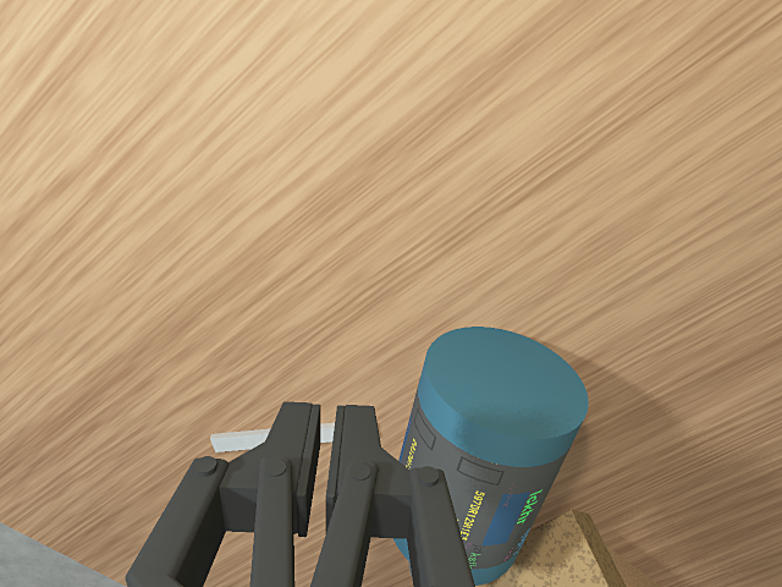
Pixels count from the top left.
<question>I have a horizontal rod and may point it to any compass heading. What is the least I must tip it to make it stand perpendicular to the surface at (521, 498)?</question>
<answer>73 degrees</answer>
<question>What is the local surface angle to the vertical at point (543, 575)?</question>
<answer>21 degrees</answer>
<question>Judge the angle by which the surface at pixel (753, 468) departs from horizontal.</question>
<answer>0 degrees</answer>
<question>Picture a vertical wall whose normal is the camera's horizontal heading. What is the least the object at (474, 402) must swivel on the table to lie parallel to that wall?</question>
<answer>80 degrees</answer>
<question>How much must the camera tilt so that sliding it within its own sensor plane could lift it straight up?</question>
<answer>58 degrees</answer>
